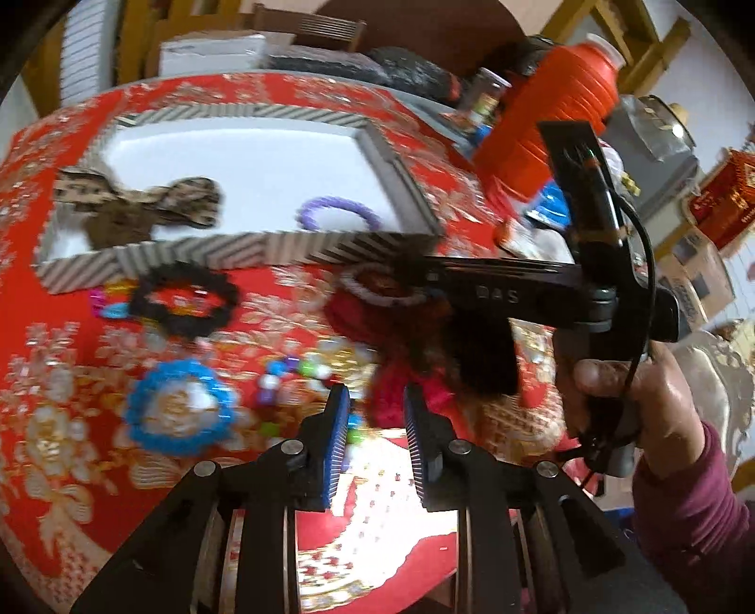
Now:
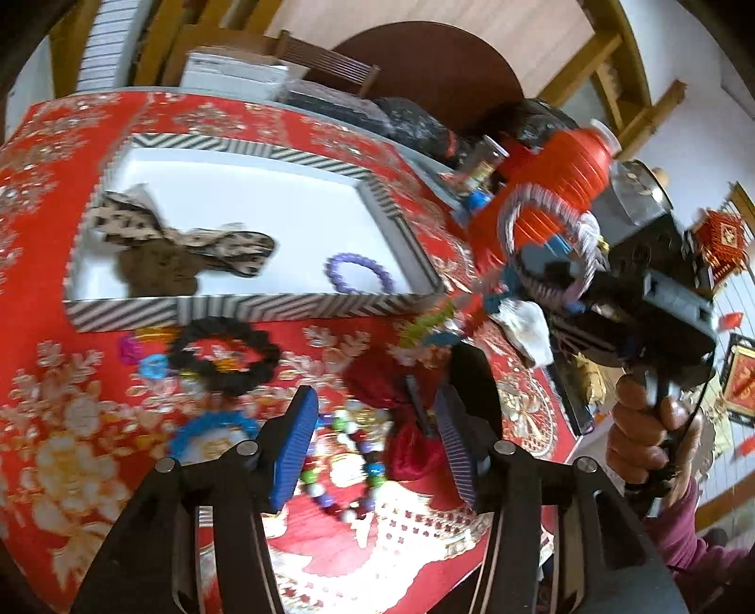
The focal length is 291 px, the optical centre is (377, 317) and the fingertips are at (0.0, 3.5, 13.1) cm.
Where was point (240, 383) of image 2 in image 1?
[197, 328]
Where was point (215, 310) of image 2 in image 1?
[169, 256]
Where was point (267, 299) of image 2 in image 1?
[225, 242]
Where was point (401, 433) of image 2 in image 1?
[389, 374]
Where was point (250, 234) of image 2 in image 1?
[194, 180]
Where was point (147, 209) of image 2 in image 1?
[100, 175]
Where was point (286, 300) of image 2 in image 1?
[247, 243]
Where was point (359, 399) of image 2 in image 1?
[336, 338]
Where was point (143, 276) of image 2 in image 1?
[101, 236]
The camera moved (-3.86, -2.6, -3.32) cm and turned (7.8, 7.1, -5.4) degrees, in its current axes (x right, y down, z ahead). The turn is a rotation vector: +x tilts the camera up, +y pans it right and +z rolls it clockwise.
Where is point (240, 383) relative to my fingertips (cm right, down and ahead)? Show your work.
In image 1: (197, 328)
Lens distortion: too large to triangulate
Estimated depth ~ 15.8 cm
Right of the camera ~ -8.2 cm
Down from the camera ~ 4.0 cm
Offset = (right, down, depth) - fingertips = (-8.2, 4.0, 15.8) - (0.0, 3.5, 13.1) = (-8.2, 0.5, 2.7) cm
Between the fingers? no
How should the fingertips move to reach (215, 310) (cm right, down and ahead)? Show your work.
In image 1: (169, 256)
Lens distortion: too large to triangulate
Estimated depth ~ 16.4 cm
Right of the camera ~ -10.3 cm
Down from the camera ~ -0.4 cm
Offset = (right, down, depth) - fingertips = (-10.3, -0.4, 16.4) - (0.0, 3.5, 13.1) = (-10.3, -3.9, 3.3) cm
Between the fingers? no
